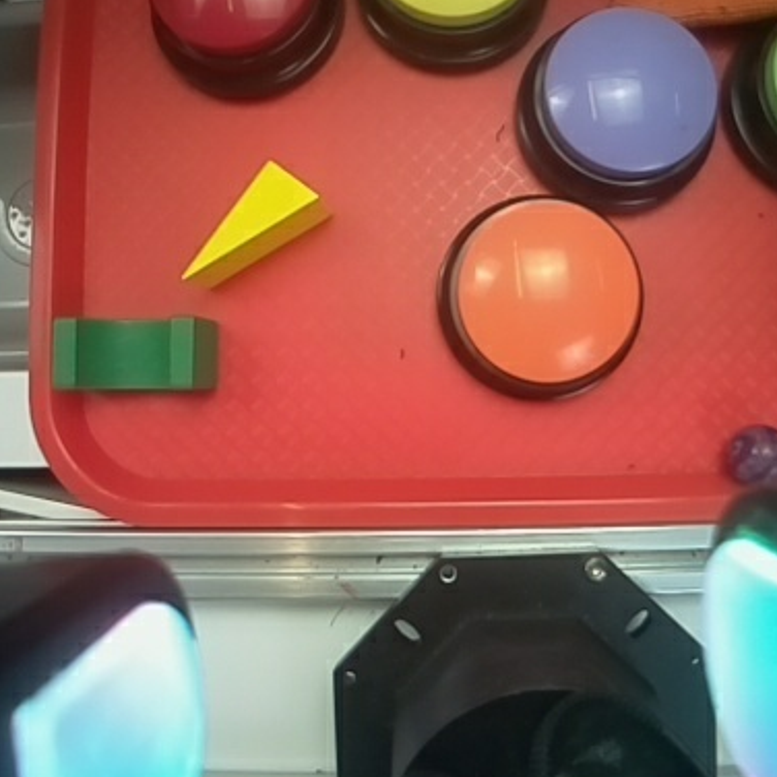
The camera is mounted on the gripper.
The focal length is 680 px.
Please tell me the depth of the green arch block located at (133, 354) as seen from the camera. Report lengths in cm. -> About 27.8 cm from the camera.
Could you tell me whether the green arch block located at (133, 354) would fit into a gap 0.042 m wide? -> yes
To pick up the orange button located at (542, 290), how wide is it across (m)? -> Close to 0.079 m.
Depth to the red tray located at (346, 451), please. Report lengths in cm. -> Depth: 29.0 cm.
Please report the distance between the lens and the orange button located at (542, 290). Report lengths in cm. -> Roughly 26.4 cm.
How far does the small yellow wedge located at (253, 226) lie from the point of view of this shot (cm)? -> Close to 27.0 cm.
